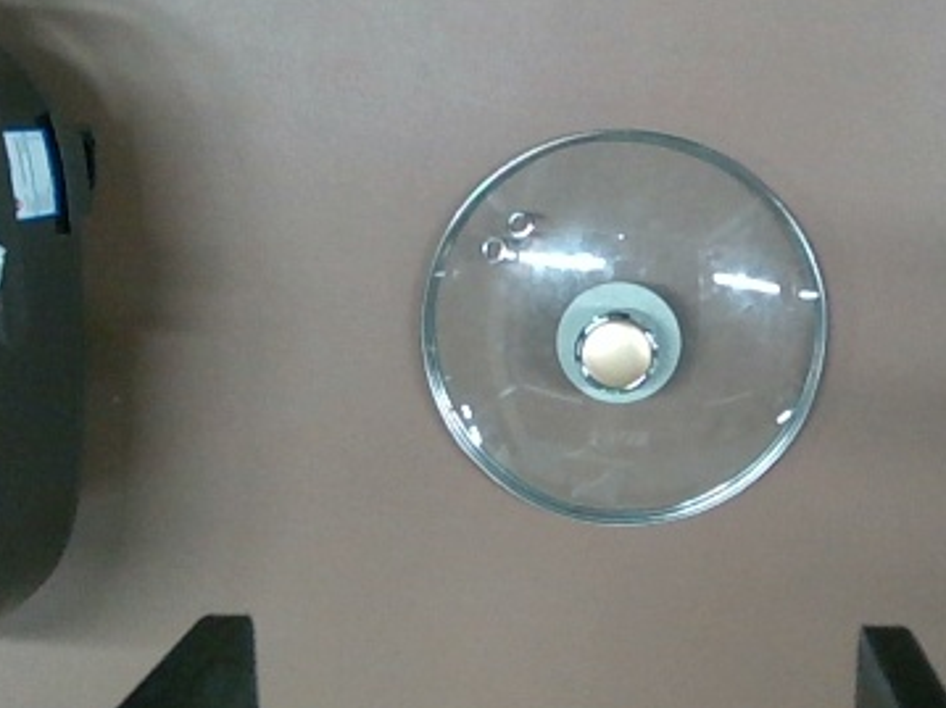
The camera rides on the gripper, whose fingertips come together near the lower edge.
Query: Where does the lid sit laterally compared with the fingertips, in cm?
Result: 1.0 cm right
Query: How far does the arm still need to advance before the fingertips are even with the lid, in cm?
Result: 40.1 cm
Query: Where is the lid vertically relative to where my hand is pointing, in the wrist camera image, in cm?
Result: 1.2 cm up
